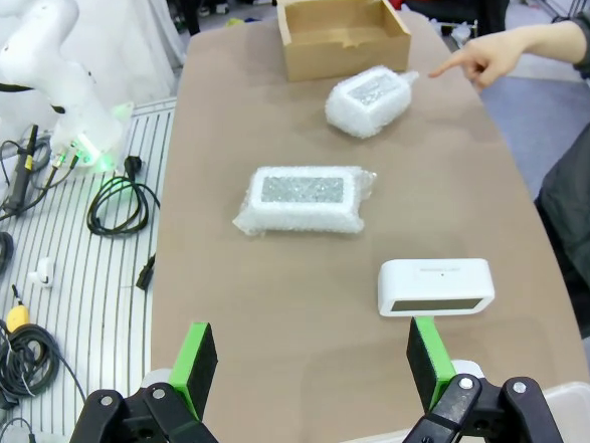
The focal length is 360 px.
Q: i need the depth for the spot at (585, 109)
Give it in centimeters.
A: 189.9 cm.
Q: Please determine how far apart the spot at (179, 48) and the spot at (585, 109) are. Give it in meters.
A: 2.802 m.
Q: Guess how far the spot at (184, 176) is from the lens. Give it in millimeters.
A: 585 mm.
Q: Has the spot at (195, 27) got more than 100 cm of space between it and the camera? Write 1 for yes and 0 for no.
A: 1
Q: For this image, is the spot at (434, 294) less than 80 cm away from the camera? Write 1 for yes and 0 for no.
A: 1
